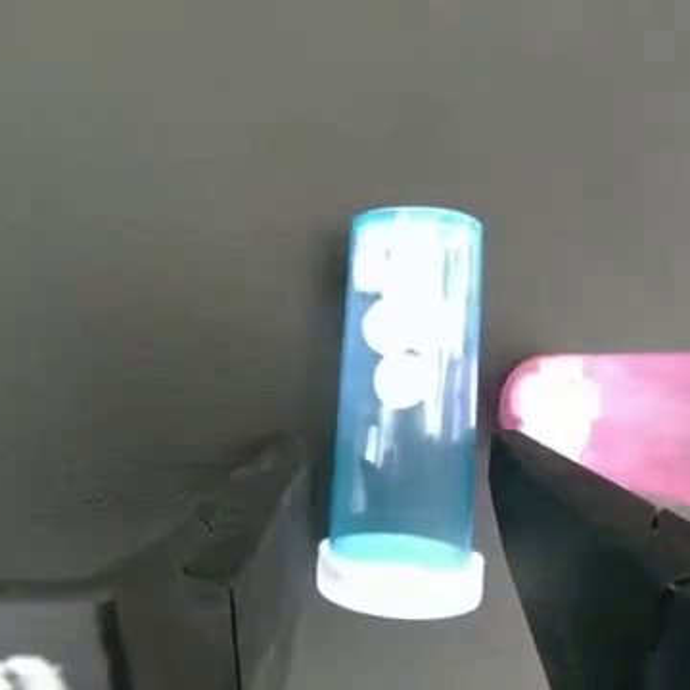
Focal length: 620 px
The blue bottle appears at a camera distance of 3.4 inches.
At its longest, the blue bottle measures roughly 2.4 inches.
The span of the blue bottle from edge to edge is 0.8 inches.
